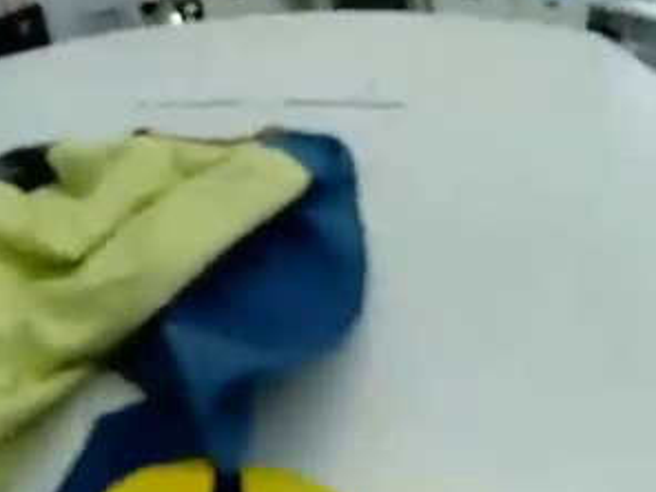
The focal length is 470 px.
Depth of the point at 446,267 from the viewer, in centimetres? That's 23.1 centimetres.
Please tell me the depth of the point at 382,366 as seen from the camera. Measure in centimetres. Looks like 18.1 centimetres.
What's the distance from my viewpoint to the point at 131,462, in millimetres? 126 millimetres, roughly.
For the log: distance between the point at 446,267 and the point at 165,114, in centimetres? It's about 34.2 centimetres.
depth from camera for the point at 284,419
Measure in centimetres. 16.1 centimetres or so.
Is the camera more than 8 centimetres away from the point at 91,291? yes
